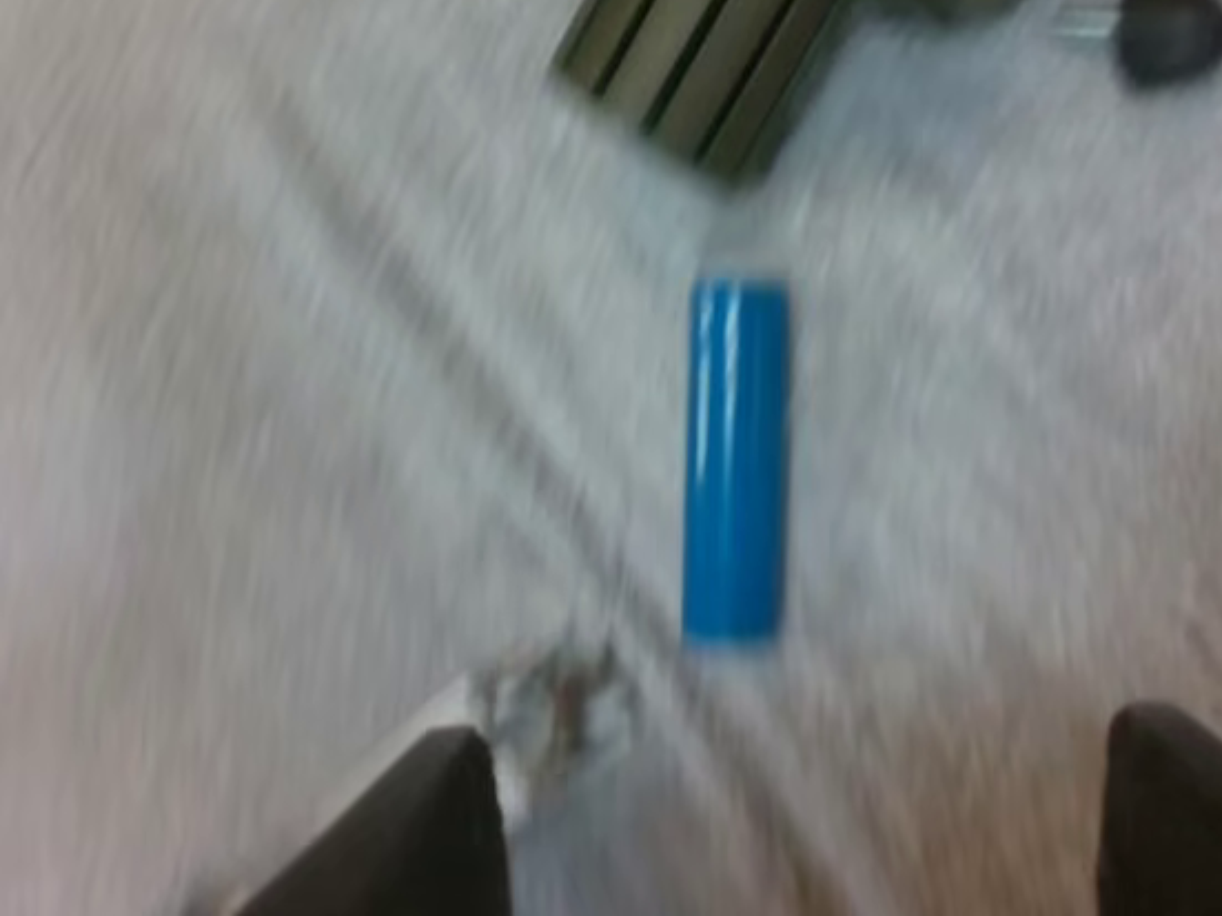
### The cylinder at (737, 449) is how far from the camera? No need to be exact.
24 cm.

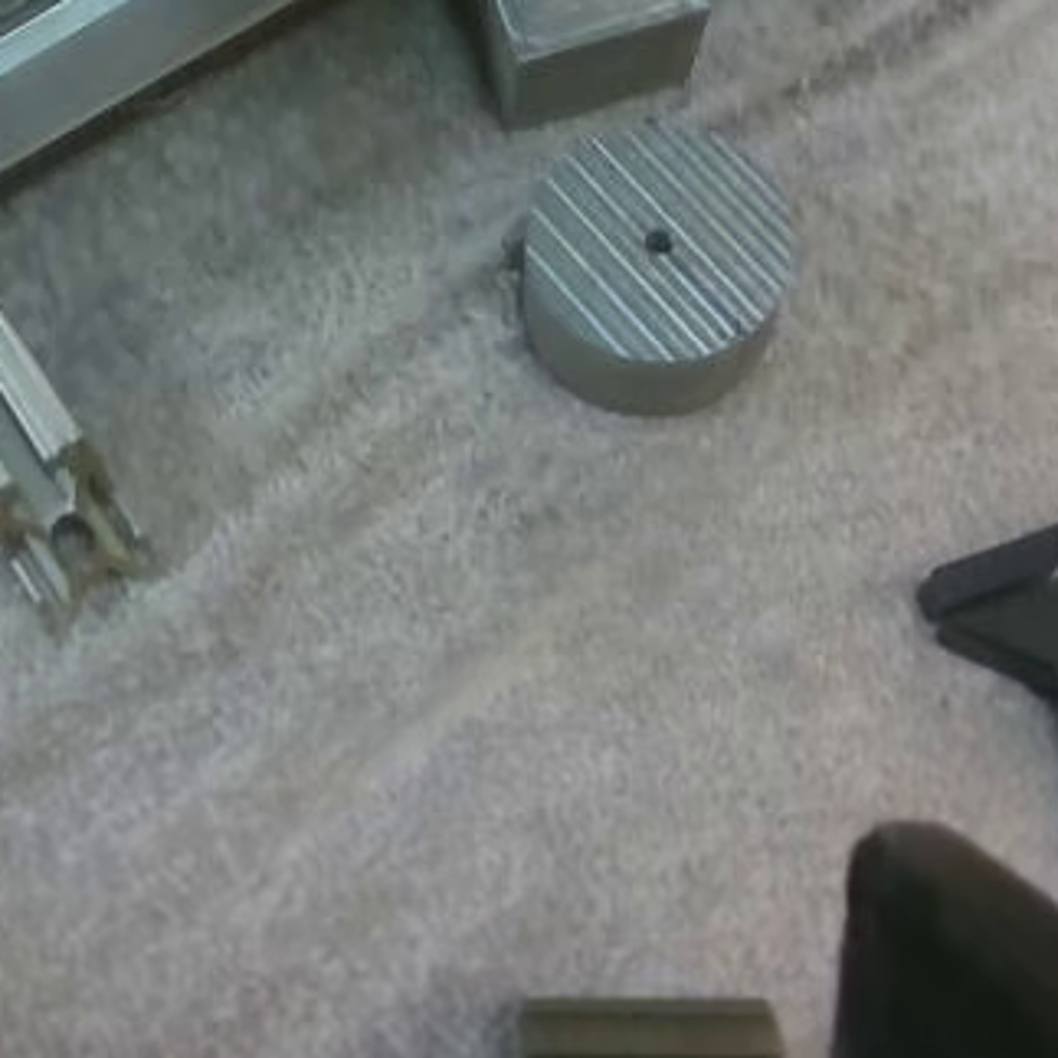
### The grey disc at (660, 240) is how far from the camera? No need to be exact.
37 cm.

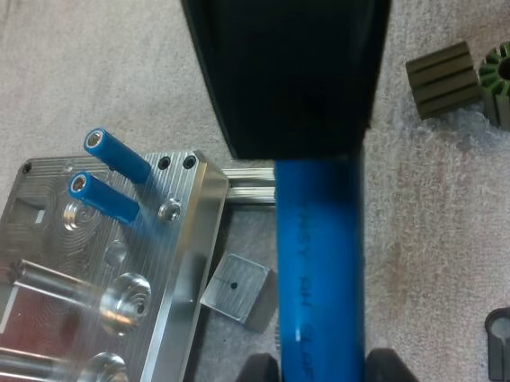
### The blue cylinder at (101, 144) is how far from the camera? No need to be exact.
35 cm.

